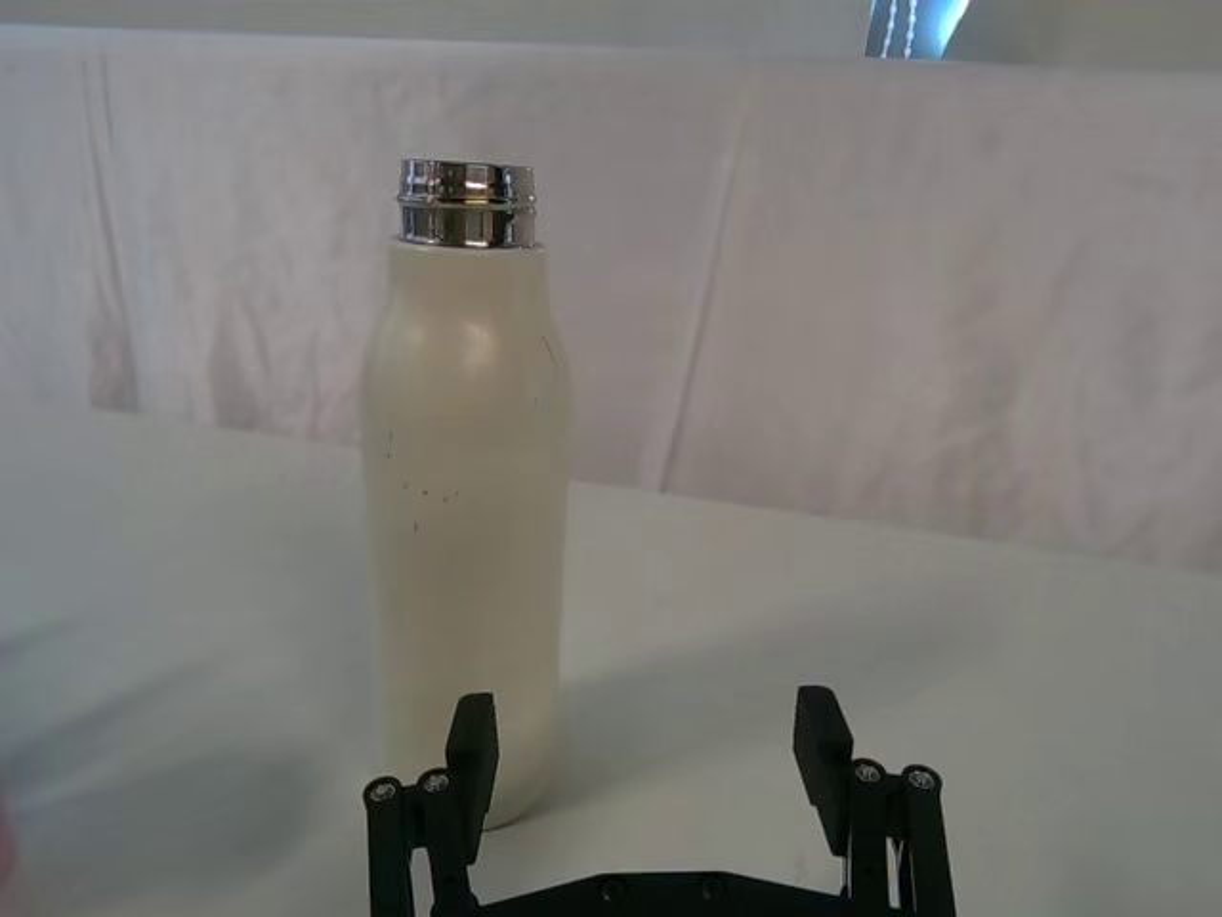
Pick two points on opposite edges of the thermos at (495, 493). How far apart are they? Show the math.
Real size ≈ 6.4 cm
Edges: (367, 493), (568, 493)
Apparent size = 568 - 367 = 201 px
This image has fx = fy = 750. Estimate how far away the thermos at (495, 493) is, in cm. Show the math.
Depth = focal length * real size / apparent size = 750 * 6.4 / 201 = 23.9 cm
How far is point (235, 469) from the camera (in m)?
0.557
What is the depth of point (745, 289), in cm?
54.9
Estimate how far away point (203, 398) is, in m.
0.697
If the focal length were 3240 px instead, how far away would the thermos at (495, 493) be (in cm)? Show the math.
Depth = focal length * real size / apparent size = 3240 * 6.4 / 201 = 103.2 cm
